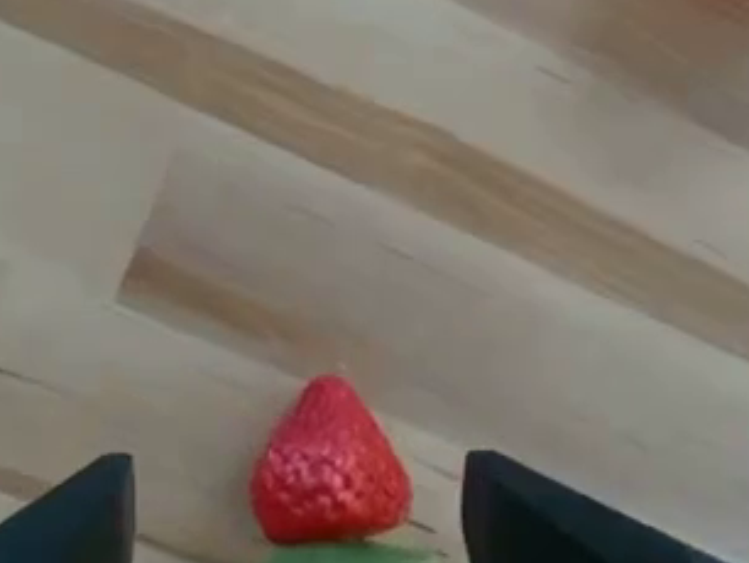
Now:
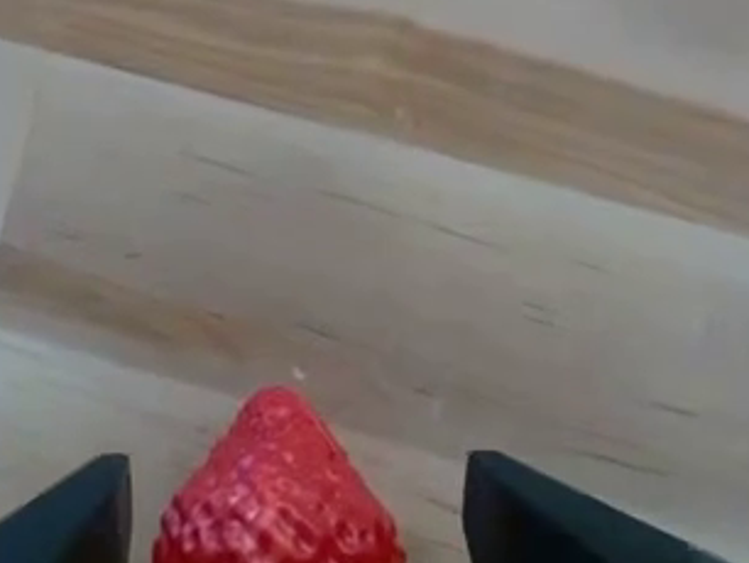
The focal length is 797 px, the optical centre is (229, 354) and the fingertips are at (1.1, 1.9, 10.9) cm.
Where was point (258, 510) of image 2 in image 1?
[342, 460]
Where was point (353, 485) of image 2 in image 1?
[387, 448]
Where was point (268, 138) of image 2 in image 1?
[339, 196]
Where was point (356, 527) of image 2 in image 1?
[393, 476]
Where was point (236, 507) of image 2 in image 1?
[326, 457]
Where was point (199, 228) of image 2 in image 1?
[283, 254]
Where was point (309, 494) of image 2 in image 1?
[369, 452]
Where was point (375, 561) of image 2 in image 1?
[402, 500]
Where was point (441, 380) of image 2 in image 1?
[438, 382]
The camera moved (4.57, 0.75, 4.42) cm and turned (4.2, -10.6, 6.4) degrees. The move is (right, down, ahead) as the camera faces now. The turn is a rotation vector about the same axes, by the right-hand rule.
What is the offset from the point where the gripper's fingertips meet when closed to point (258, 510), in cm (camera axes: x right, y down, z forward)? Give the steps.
Match in image 1: (342, 460)
Lens distortion: small
With the camera's turn undone = (342, 460) rotated by (-4.2, 10.6, -6.4) degrees = (516, 504)
Parallax in x = 516 − 258 = 258 px
Pixels from centre = 516 − 229 = 287 px
Depth = (focal length × move right − pixels from centre × move ahead) ÷ parallax = (797 × 4.57 − 287 × 4.42) ÷ 258 = (3642.29 − 1268.54) ÷ 258 = 2373.75 ÷ 258 = 9.2 cm
Right of the camera = (x − centre x) × depth ÷ focal length = (258 − 229) × 9.2 ÷ 797 = 0.3 cm
Down from the camera = (y − centre y) × depth ÷ focal length = (510 − 354) × 9.2 ÷ 797 = 1.8 cm
Offset = (right, down, depth) − fingertips = (0.3, 1.8, 9.2) − (1.1, 1.9, 10.9) = (-0.8, -0.1, -1.7) cm
Between the fingers? yes
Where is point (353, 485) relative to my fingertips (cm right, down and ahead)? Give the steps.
Match in image 1: (387, 448)
Lens distortion: small
With the camera's turn undone = (387, 448) rotated by (-4.2, 10.6, -6.4) degrees = (564, 487)
Parallax in x = 564 − 353 = 211 px
Pixels from centre = 564 − 229 = 335 px
Depth = (focal length × move right − pixels from centre × move ahead) ÷ parallax = (797 × 4.57 − 335 × 4.42) ÷ 211 = (3642.29 − 1480.7) ÷ 211 = 2161.59 ÷ 211 = 10.2 cm
Right of the camera = (x − centre x) × depth ÷ focal length = (353 − 229) × 10.2 ÷ 797 = 1.6 cm
Down from the camera = (y − centre y) × depth ÷ focal length = (485 − 354) × 10.2 ÷ 797 = 1.7 cm
Offset = (right, down, depth) − fingertips = (1.6, 1.7, 10.2) − (1.1, 1.9, 10.9) = (0.5, -0.2, -0.7) cm
Between the fingers? yes
